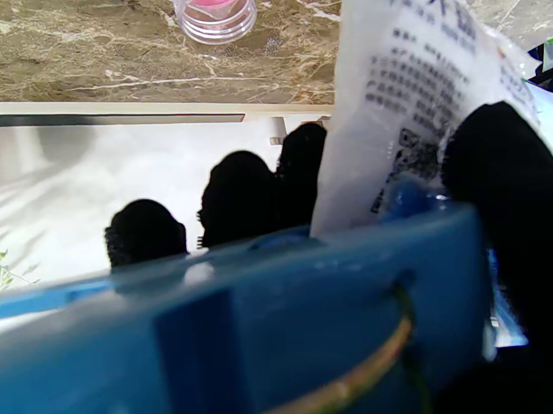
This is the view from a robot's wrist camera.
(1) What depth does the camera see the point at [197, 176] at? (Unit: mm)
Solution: 650
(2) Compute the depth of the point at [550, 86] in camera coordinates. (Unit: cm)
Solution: 98.3
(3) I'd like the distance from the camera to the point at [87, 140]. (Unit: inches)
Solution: 22.4
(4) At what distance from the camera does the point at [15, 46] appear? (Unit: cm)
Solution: 35.2
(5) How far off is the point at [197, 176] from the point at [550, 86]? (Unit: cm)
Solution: 117.6
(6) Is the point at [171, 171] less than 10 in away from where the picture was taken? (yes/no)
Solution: no
